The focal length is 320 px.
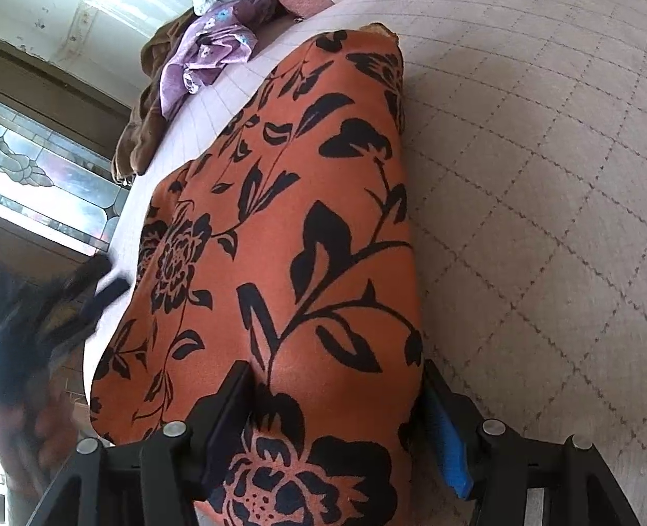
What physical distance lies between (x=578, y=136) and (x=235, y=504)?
0.745 ft

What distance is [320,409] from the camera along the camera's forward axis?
0.281 feet

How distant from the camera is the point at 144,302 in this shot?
0.637ft

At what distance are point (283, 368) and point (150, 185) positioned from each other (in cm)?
58.9

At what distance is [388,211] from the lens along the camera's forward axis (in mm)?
109

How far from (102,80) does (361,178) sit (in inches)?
51.04

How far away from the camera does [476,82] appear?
17.0 centimetres

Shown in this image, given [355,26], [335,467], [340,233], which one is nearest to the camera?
[335,467]

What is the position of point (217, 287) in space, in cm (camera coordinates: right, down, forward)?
(-4.8, 1.1, 14.1)

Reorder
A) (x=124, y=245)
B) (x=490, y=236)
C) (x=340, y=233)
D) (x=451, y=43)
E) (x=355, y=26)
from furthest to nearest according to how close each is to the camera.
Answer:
(x=124, y=245), (x=355, y=26), (x=451, y=43), (x=490, y=236), (x=340, y=233)

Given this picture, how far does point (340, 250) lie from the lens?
0.104 metres

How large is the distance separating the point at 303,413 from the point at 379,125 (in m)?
0.114

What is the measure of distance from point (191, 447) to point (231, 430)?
16 mm

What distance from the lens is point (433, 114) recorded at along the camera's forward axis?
0.181 meters

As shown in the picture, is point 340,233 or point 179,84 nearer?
point 340,233

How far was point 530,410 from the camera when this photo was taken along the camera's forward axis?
0.303 feet

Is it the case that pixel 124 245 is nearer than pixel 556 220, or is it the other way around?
pixel 556 220

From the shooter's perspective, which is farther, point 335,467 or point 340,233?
point 340,233

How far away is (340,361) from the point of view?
90mm

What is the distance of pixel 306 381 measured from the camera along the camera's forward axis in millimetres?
90

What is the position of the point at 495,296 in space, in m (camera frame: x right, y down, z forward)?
(0.071, 0.014, 0.119)

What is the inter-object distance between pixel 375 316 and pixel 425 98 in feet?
0.558

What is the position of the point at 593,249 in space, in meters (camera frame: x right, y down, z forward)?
(0.111, -0.007, 0.097)
